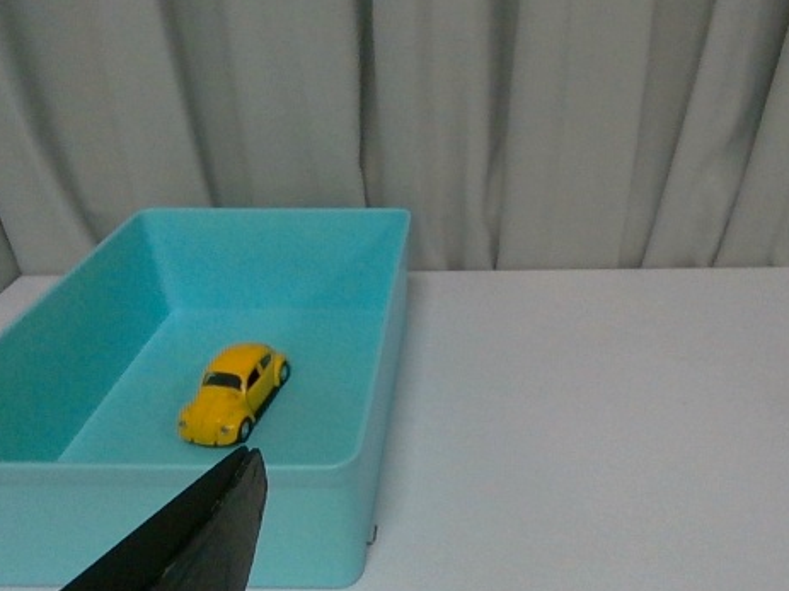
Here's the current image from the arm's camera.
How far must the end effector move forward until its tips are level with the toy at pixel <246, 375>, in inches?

Approx. 11.7 inches.

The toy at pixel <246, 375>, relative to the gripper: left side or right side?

Left.

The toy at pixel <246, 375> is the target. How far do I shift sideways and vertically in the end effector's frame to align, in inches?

Left by 6.1 inches and down by 7.8 inches.

